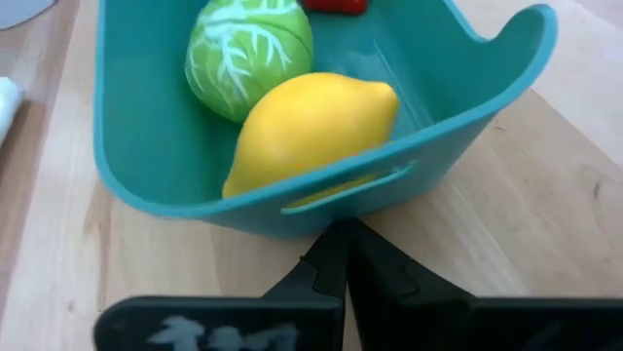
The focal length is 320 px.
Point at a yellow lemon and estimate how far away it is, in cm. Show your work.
Pixel: (321, 118)
Endpoints: (237, 145), (395, 94)
Size in pixels = √((395 − 237)² + (145 − 94)²) = 166 px
True size ≈ 4.9 cm
Distance from the camera = focal length × true size / size in pixels = 320 × 4.9 / 166 = 9.4 cm
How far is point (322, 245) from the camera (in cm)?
8.3
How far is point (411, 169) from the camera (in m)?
0.076
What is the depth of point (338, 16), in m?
0.164
